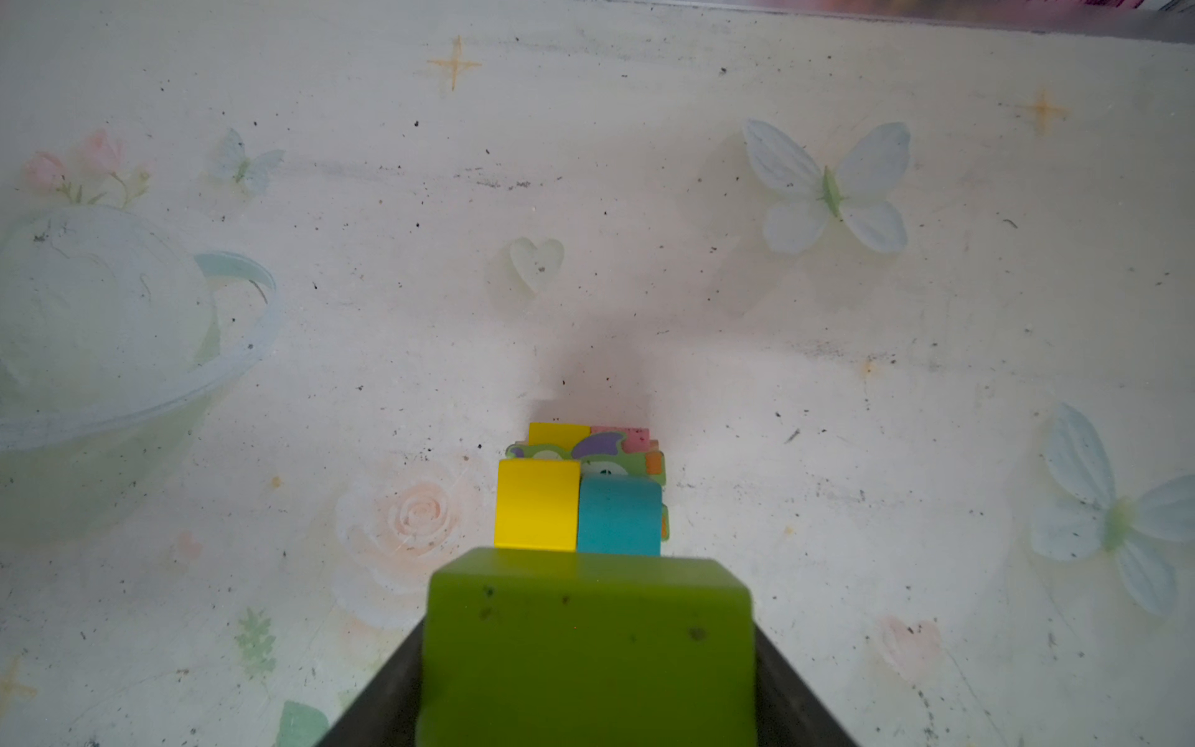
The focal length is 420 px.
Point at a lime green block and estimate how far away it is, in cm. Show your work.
Position in the image: (579, 649)
Edges: (423, 647), (753, 647)
Span in pixels = 753 - 423 = 330 px
Actual span ~ 5.9 cm
Depth = focal length * actual span / span in pixels = 420 * 5.9 / 330 = 7.5 cm
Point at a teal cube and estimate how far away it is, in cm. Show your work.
Position in the image: (620, 507)
Edges: (578, 512), (661, 517)
Span in pixels = sqrt((661 - 578)**2 + (517 - 512)**2) = 83 px
Actual span ~ 3.0 cm
Depth = focal length * actual span / span in pixels = 420 * 3.0 / 83 = 15.2 cm
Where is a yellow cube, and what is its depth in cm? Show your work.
Position in the image: (537, 483)
Edges: (497, 502), (577, 506)
Span in pixels = sqrt((577 - 497)**2 + (506 - 502)**2) = 80 px
Actual span ~ 2.9 cm
Depth = focal length * actual span / span in pixels = 420 * 2.9 / 80 = 15.2 cm
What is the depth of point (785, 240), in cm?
25.7
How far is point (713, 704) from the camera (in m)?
0.072
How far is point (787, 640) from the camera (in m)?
0.233
